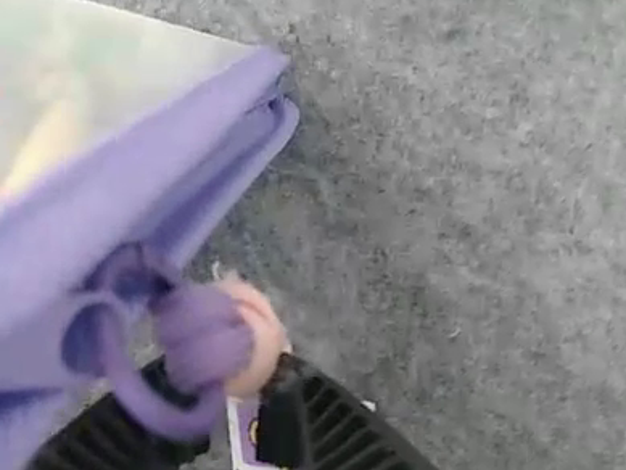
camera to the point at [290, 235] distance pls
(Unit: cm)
Approximately 21.3 centimetres.
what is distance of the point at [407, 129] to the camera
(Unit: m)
Approximately 0.221 metres.
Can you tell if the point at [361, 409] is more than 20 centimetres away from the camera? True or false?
False.
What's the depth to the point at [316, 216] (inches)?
Approximately 8.4 inches.
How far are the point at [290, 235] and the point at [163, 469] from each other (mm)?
Approximately 114 millimetres.
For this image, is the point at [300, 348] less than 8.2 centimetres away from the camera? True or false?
False.
